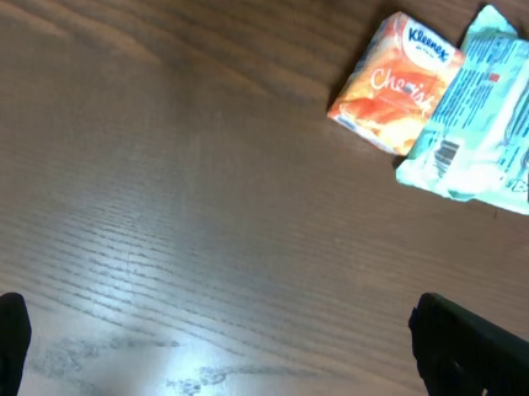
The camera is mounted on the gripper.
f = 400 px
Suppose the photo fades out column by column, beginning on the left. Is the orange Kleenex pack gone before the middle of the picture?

no

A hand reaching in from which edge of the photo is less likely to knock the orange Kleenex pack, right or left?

left

